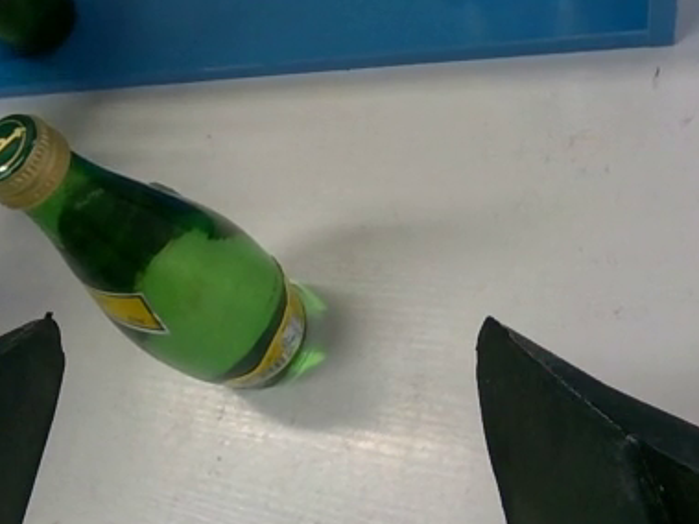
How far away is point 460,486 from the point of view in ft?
1.02

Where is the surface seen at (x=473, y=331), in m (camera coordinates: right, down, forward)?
(0.056, 0.031, 0.336)

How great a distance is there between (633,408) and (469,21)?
328 mm

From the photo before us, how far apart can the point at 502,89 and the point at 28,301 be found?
30.2 cm

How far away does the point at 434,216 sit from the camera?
36.5 cm

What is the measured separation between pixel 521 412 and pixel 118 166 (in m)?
0.38

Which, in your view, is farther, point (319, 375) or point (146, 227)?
point (319, 375)

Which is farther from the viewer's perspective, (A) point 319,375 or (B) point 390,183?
(B) point 390,183

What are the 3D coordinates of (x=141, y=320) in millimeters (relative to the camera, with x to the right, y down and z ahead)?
(-79, 22, 271)

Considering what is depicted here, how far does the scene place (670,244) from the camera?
323mm

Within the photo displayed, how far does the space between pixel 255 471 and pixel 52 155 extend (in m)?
0.19

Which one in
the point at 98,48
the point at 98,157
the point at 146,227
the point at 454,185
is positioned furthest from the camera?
the point at 98,48

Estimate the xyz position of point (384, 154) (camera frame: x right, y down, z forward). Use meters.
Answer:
(0.018, -0.057, 0.388)

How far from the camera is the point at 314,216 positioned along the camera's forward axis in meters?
0.39

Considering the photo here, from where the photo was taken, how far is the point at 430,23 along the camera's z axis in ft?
1.32

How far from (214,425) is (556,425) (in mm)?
276

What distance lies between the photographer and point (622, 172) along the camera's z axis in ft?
1.12

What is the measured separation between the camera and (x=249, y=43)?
44.3 cm

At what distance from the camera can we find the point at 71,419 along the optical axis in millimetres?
387

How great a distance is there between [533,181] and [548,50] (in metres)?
0.07

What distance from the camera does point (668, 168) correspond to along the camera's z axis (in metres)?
0.34

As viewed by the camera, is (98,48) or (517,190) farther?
(98,48)

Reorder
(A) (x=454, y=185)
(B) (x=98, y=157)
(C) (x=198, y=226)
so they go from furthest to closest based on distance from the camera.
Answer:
(B) (x=98, y=157) > (A) (x=454, y=185) > (C) (x=198, y=226)
